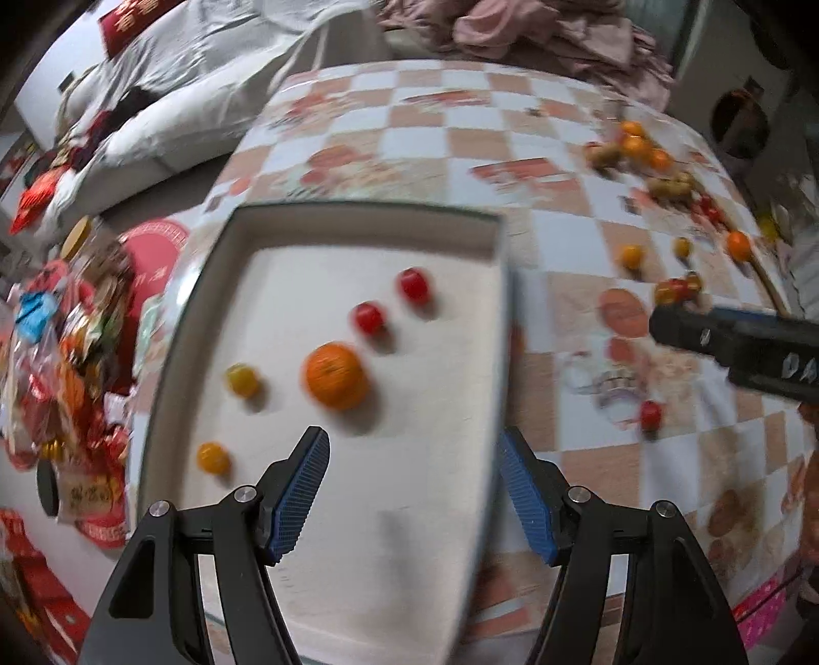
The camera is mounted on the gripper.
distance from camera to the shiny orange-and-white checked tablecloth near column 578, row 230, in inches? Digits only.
8.9
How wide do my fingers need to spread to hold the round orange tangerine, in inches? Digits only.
1.3
